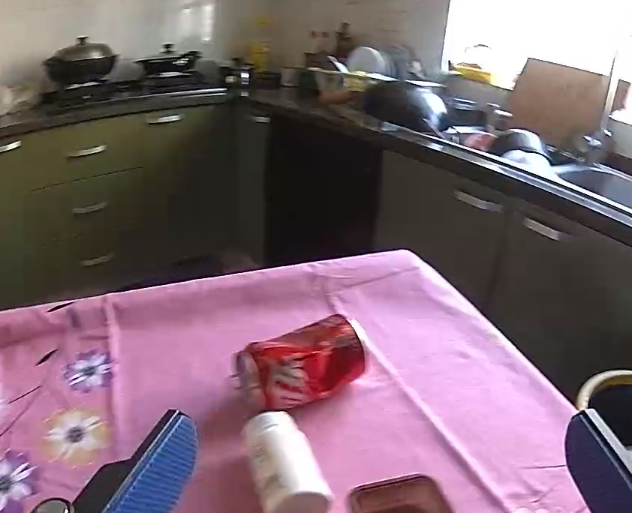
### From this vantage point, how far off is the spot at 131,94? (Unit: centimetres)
161.2

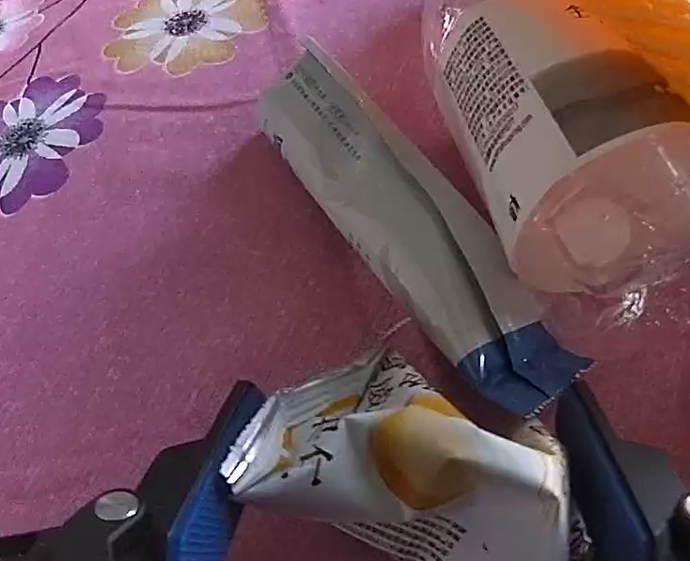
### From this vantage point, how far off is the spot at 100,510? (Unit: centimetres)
7.6

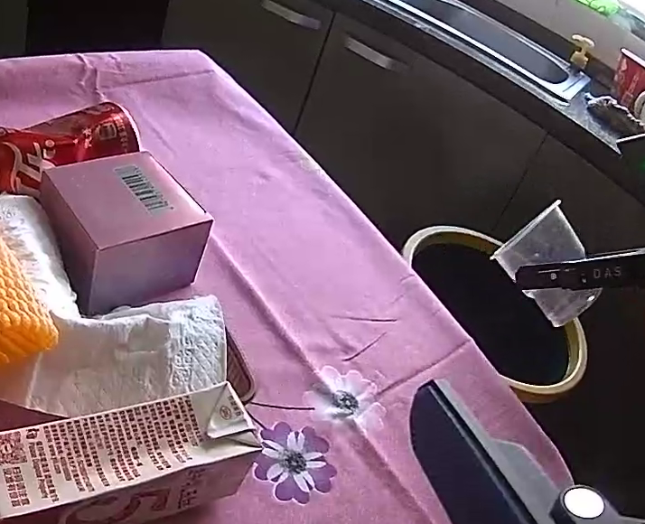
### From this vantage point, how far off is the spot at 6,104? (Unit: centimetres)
40.8

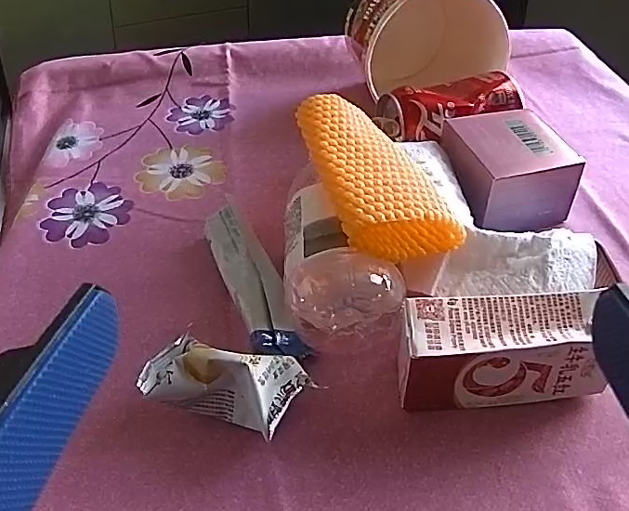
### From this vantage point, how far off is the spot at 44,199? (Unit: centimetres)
40.3

